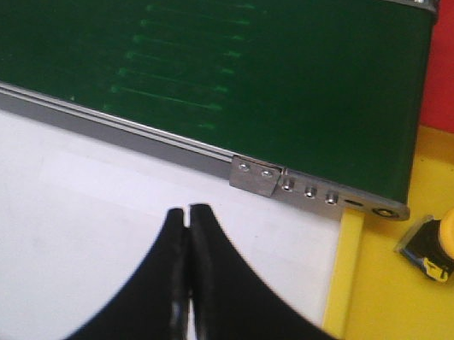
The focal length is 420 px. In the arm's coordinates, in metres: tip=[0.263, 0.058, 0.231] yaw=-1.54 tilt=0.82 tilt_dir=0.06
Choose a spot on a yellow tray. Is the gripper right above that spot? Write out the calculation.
Yellow tray: pixel (382, 299)
Where the gripper would land: (205, 289)
Error right in the picture ≈ 0.124 m
Error up in the picture ≈ -0.003 m
Picture right, in the arm's axes = (cos(yaw), sin(yaw)) = (cos(-1.54), sin(-1.54)) = (0.031, -1.000)
Picture up, in the arm's axes = (-sin(yaw), cos(yaw)) = (1.000, 0.031)
Move = error right · picture right + error up · picture up = 0.124 · (0.031, -1.000) + (-0.003) · (1.000, 0.031) = (0.001, -0.124) m
Target = tip + move = (0.263, 0.058) + (0.001, -0.124) = (0.264, -0.066) m
Length of the move = √(0.001² + (-0.124)²) = 0.124 m
Lined up (within 0.02 m)? 0.124 ≥ 0.02, so no
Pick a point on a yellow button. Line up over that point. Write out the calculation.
Yellow button: pixel (451, 222)
Where the gripper would land: (205, 289)
Error right in the picture ≈ 0.143 m
Error up in the picture ≈ 0.034 m
Picture right, in the arm's axes = (cos(yaw), sin(yaw)) = (cos(-1.54), sin(-1.54)) = (0.031, -1.000)
Picture up, in the arm's axes = (-sin(yaw), cos(yaw)) = (1.000, 0.031)
Move = error right · picture right + error up · picture up = 0.143 · (0.031, -1.000) + 0.034 · (1.000, 0.031) = (0.038, -0.142) m
Target = tip + move = (0.263, 0.058) + (0.038, -0.142) = (0.301, -0.084) m
Length of the move = √(0.038² + (-0.142)²) = 0.147 m
Lined up already (within 0.02 m)? 0.147 ≥ 0.02, so no
